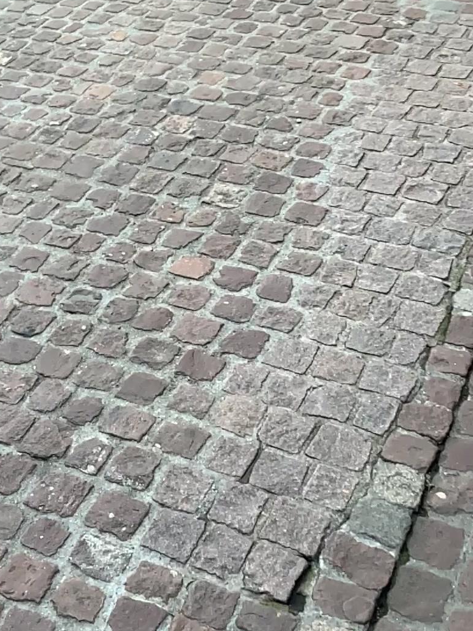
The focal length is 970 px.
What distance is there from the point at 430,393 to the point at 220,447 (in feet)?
1.51

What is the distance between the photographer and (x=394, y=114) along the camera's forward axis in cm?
300

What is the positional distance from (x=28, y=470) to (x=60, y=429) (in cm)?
12

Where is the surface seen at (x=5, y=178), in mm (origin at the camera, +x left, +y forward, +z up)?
(678, 2820, 402)

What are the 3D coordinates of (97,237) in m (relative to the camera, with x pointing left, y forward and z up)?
(0.37, 2.56, 0.21)

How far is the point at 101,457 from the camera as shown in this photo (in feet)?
6.34

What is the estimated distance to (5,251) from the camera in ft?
8.29

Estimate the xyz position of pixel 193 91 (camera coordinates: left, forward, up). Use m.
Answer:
(0.14, 3.20, 0.74)

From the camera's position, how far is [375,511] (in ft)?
5.94

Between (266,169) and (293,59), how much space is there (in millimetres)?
741

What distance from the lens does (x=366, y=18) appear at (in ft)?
11.8

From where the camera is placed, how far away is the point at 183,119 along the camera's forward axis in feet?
10.0

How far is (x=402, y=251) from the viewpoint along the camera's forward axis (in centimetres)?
245

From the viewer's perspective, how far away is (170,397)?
2060mm

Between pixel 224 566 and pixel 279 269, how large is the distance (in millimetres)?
893

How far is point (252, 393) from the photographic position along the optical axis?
2.07 m
